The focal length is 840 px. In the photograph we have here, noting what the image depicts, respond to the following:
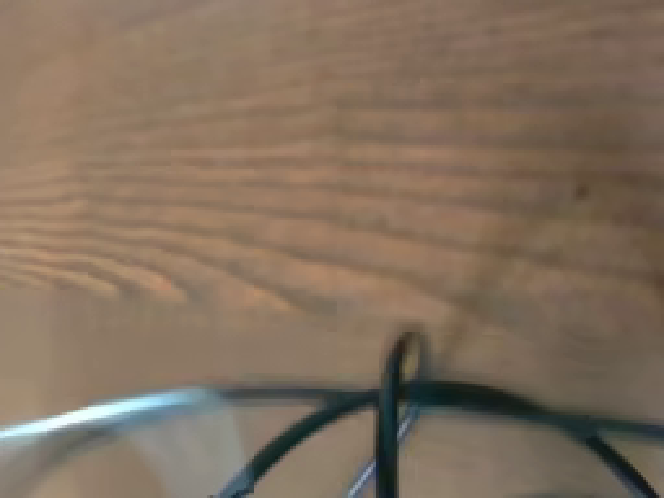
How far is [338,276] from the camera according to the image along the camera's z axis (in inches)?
13.01

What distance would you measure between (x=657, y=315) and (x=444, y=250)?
0.237 ft

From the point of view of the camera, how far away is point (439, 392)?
29.6 centimetres

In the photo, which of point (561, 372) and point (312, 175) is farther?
point (312, 175)

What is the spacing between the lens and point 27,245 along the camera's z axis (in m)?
0.52

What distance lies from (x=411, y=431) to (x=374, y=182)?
3.58 inches

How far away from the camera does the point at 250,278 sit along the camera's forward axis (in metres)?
0.37

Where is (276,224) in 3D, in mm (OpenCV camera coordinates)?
(-24, -10, 357)

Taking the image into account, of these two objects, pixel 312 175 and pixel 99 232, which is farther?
pixel 99 232

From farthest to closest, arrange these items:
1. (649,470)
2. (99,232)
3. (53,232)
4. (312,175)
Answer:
(53,232)
(99,232)
(312,175)
(649,470)

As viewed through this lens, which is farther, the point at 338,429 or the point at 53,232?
the point at 53,232

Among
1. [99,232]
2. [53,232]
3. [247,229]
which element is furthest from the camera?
[53,232]

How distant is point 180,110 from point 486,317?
0.20m

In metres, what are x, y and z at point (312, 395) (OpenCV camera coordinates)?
(-0.008, 0.058, 0.337)

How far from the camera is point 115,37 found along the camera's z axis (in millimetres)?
454

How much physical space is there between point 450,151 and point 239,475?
0.549 feet

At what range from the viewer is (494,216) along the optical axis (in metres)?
0.28

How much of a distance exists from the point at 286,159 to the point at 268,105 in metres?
0.03

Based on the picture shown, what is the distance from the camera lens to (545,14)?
27.7 centimetres

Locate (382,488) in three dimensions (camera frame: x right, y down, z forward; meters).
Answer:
(0.018, 0.087, 0.311)

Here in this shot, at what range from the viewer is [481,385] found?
28.5 centimetres

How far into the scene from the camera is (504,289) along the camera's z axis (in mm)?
281

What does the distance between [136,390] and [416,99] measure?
21.4 cm
